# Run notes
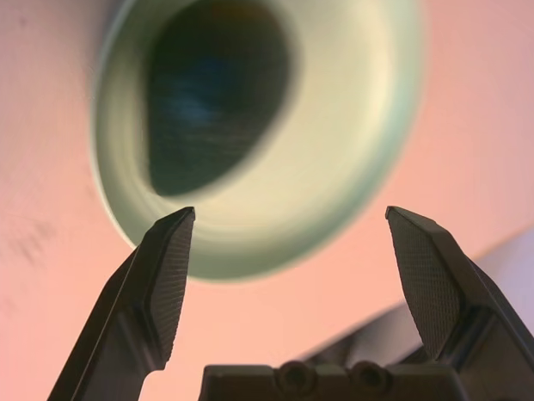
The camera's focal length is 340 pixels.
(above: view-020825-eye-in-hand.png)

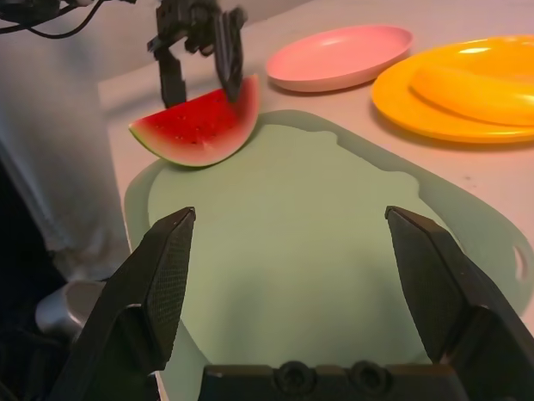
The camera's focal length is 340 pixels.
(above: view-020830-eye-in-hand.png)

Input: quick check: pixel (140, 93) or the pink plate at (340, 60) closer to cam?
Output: The pink plate at (340, 60)
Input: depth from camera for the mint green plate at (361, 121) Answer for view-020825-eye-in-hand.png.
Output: 22.9 cm
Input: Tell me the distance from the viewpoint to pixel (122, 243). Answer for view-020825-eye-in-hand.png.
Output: 19.4 cm
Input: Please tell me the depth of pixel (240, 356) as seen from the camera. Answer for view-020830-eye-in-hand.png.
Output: 18.5 cm
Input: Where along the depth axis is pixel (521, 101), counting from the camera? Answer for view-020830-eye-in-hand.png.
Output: 23.7 cm
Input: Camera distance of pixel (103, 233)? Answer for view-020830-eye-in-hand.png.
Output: 100.2 cm
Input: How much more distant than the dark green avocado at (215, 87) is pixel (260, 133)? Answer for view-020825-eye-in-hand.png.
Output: 2.9 cm
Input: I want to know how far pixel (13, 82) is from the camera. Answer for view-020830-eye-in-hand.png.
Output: 73.6 cm
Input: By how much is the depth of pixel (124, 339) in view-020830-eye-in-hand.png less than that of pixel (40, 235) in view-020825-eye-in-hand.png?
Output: 9.1 cm
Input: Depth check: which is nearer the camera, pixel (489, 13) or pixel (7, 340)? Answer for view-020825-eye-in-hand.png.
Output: Pixel (7, 340)
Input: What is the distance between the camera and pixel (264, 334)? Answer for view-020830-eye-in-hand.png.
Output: 19.0 cm
